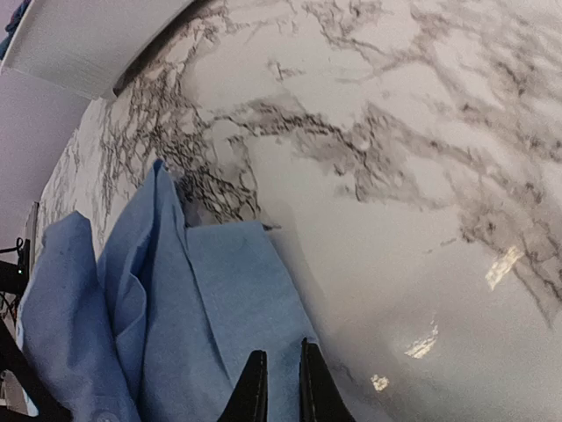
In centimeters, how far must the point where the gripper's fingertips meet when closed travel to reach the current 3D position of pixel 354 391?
3.3

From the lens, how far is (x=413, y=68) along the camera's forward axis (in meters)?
0.12

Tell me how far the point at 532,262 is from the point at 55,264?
22.4 centimetres

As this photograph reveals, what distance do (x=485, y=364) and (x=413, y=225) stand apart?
57 millimetres

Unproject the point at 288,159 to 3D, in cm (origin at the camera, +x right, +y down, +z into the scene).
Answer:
(0.7, -2.4, 14.8)

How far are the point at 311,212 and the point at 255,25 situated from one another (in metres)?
0.17

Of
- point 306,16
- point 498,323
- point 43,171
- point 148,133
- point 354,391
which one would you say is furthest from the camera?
point 43,171

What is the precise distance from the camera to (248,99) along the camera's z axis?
0.18m

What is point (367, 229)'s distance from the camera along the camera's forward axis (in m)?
0.12

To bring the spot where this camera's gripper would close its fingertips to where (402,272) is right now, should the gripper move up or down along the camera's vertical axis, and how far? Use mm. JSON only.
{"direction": "up", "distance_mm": 29}

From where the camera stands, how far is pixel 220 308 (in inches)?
5.07

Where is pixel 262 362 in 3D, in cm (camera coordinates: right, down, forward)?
(-0.3, 4.5, 8.1)

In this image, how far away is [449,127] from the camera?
0.10 m

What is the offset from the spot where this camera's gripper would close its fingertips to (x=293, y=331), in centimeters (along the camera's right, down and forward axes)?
(0.7, -0.4, 1.8)

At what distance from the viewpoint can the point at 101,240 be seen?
253 millimetres

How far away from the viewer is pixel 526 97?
0.284ft

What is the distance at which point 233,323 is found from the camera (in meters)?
0.12

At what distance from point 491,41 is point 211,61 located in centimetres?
20.7

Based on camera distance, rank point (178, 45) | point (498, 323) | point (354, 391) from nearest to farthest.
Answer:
point (498, 323) < point (354, 391) < point (178, 45)

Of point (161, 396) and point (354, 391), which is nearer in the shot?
point (354, 391)

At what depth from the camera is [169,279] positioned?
0.15m

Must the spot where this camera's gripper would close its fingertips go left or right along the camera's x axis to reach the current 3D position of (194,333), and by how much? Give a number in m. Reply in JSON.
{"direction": "left", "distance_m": 0.039}

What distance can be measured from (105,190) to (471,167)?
30.8cm

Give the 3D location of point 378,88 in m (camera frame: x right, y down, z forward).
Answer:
(0.049, -0.057, 0.130)

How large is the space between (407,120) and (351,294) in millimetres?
76

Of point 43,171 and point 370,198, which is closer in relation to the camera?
point 370,198

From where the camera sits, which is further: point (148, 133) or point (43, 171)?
point (43, 171)
